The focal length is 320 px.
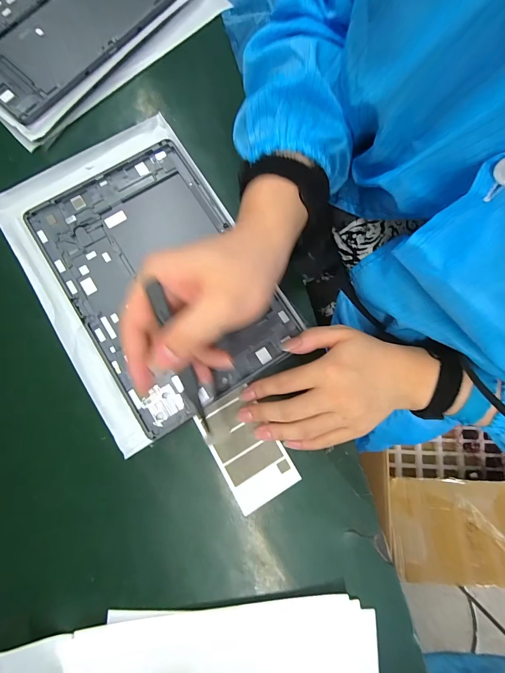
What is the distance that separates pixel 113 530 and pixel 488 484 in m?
0.808

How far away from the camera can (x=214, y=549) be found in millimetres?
273

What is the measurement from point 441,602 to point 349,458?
1.067 meters

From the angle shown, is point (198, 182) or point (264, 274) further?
point (198, 182)

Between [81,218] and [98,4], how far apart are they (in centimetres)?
27.5

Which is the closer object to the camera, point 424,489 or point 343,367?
point 343,367

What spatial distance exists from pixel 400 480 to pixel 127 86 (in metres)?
0.849

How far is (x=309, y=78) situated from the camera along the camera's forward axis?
0.728 feet

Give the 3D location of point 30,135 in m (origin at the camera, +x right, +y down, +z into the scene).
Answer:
(-0.231, -0.209, 0.332)

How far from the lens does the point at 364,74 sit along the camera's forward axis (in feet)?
0.613

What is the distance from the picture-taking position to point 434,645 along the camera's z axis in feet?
2.906

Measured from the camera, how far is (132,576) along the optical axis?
0.886 feet

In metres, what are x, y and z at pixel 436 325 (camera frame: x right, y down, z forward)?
(0.149, -0.009, 0.258)

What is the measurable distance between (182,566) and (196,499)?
5.3cm

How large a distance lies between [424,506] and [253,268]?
76.1cm

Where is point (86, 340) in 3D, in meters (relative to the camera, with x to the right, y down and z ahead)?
(-0.155, 0.004, 0.297)

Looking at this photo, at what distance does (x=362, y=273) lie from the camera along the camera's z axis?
0.302 metres

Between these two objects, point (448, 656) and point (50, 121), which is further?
point (448, 656)

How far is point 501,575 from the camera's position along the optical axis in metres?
0.651

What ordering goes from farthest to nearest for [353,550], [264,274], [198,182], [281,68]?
1. [198,182]
2. [353,550]
3. [281,68]
4. [264,274]

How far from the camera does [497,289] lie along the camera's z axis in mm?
190

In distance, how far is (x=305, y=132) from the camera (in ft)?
0.768

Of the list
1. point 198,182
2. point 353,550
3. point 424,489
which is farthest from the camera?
point 424,489
